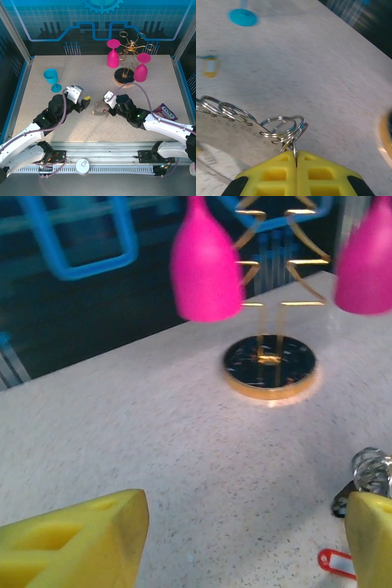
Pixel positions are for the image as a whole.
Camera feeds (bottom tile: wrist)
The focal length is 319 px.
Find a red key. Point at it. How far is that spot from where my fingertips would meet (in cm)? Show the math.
Where the fingertips would meet: at (246, 508), depth ≈ 9.3 cm
Red key: at (336, 561), depth ≈ 30.7 cm
Forward = object depth - fingertip depth = 30.7 - 9.3 = 21.4 cm
Right of the fingertips ≈ 9.1 cm
Down from the fingertips ≈ 13.1 cm
Total distance = √(forward² + right² + down²) = √(21.4² + 9.1² + 13.1²) = 26.7 cm
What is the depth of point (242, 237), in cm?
64.4
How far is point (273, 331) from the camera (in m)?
0.625
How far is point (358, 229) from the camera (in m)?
0.351
